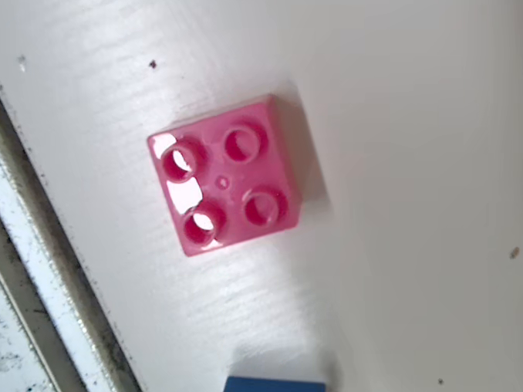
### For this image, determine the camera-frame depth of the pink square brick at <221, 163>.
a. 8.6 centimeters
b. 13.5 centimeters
b

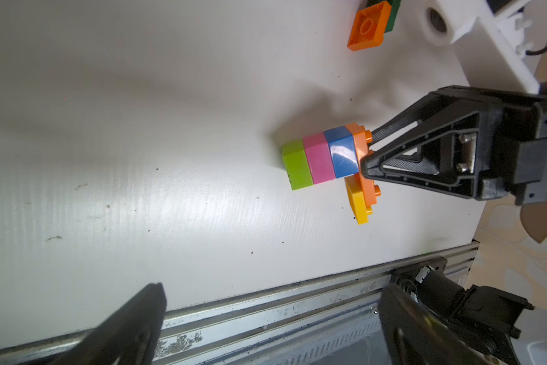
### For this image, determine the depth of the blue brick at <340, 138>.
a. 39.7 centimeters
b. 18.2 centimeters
b

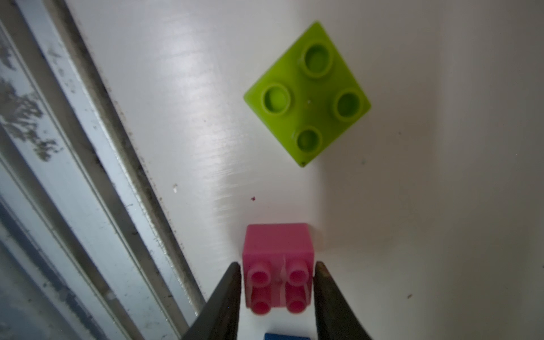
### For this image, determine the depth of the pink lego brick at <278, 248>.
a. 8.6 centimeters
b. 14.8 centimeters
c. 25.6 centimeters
a

